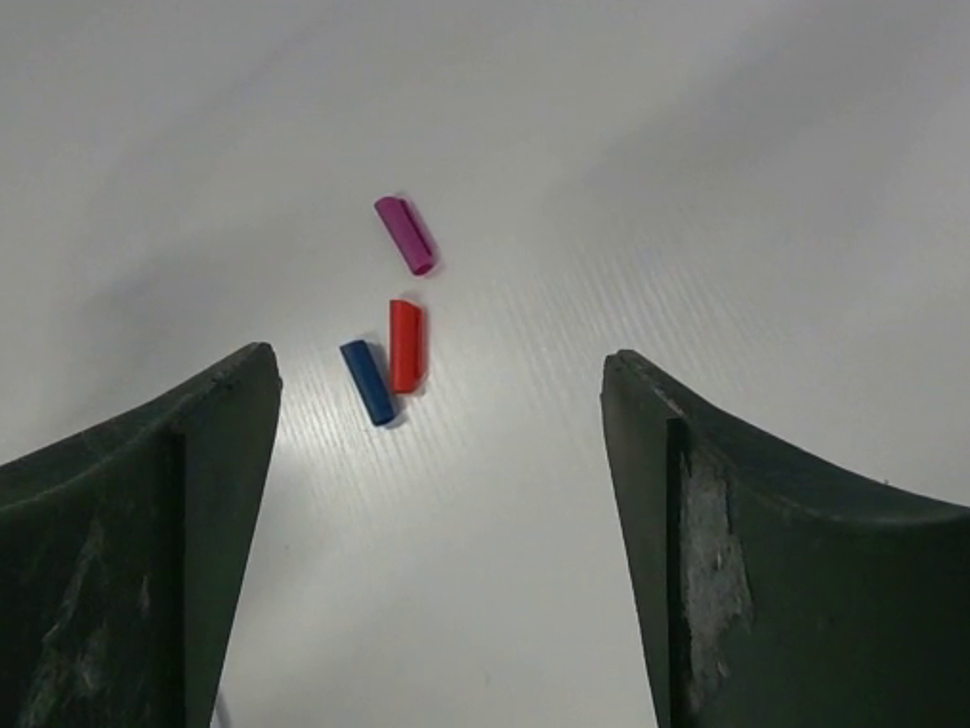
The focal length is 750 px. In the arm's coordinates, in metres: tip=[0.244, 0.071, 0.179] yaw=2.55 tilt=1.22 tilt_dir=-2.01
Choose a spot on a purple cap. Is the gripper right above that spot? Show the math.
Purple cap: at (398, 213)
Where the gripper would land: (615, 435)
Gap right in the picture ≈ -0.094 m
Gap up in the picture ≈ 0.104 m
Picture right, in the arm's axes = (cos(yaw), sin(yaw)) = (cos(2.55), sin(2.55)) = (-0.830, 0.558)
Picture up, in the arm's axes = (-sin(yaw), cos(yaw)) = (-0.558, -0.830)
Move = gap right × picture right + gap up × picture up = -0.094 × (-0.830, 0.558) + 0.104 × (-0.558, -0.830) = (0.020, -0.139) m
New position = tip + move = (0.244, 0.071) + (0.020, -0.139) = (0.264, -0.068) m
Distance to move = √(0.020² + (-0.139)²) = 0.140 m
Lined up (within 0.02 m)? 0.140 ≥ 0.02, so no
